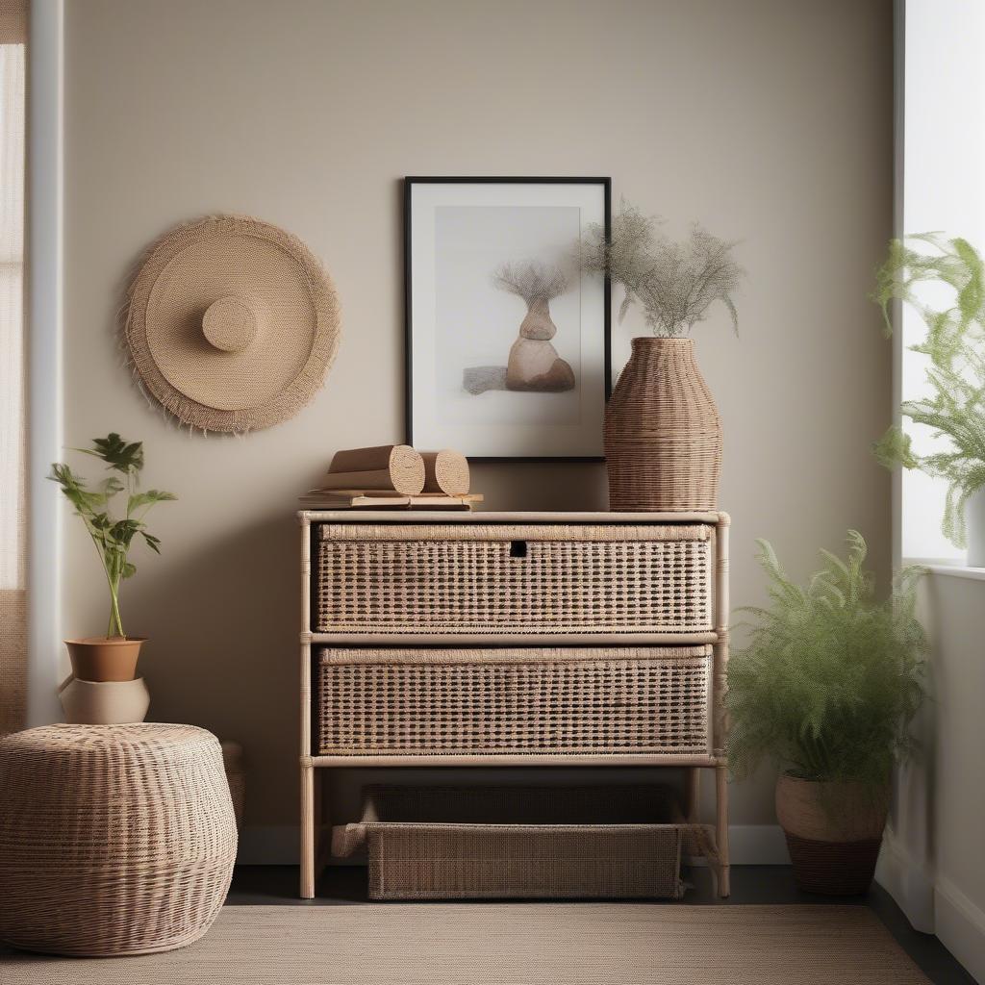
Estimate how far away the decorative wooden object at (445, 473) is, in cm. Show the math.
Edges: (425, 473), (470, 473)
Actual span ≈ 11.4 cm
Apparent span = 470 - 425 = 45 px
Focal length ≈ 1090 px
Depth = focal length × actual span / apparent span = 1090 × 11.4 / 45 = 276.1 cm
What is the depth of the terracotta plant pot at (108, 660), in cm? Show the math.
Edges: (66, 647), (143, 644)
Actual span ≈ 19.8 cm
Apparent span = √((143 - 66)² + (647 - 644)²) = 77 px
Depth = focal length × actual span / apparent span = 1090 × 19.8 / 77 = 280.3 cm
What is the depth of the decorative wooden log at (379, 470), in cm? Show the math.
Edges: (322, 479), (426, 479)
Actual span ≈ 25.6 cm
Apparent span = 426 - 322 = 104 px
Depth = focal length × actual span / apparent span = 1090 × 25.6 / 104 = 268.3 cm
